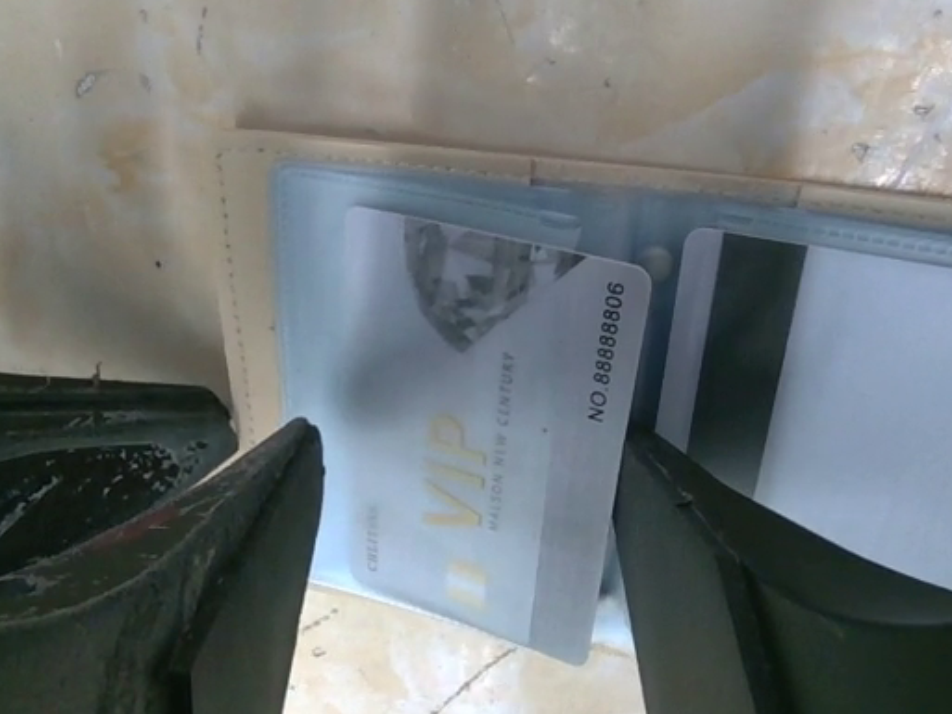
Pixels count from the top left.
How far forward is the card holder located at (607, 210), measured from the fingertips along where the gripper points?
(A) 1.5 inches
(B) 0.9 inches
(B)
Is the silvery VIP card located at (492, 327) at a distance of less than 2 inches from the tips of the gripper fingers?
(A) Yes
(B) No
(A)
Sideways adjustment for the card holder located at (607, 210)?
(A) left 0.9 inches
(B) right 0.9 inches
(B)
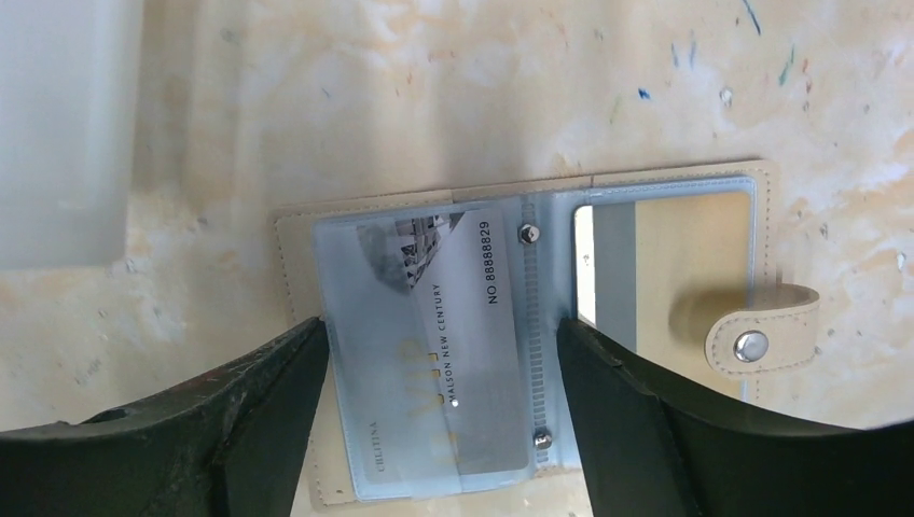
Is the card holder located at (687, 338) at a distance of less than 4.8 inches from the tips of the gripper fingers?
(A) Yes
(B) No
(A)
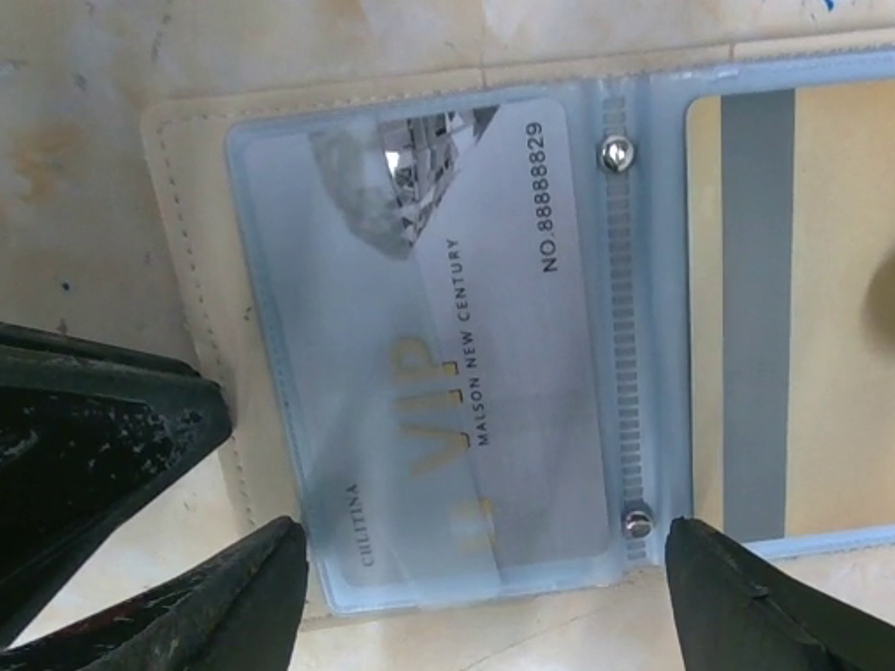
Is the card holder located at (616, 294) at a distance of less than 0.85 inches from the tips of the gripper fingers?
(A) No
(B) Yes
(A)
